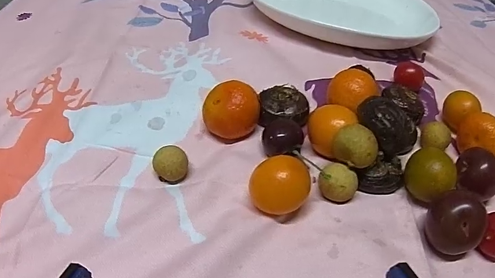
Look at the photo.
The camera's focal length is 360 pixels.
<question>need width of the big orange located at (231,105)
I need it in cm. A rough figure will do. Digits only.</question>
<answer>4</answer>
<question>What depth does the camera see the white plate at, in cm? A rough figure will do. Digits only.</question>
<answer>44</answer>
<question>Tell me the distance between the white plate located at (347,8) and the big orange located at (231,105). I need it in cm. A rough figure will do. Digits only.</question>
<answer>31</answer>
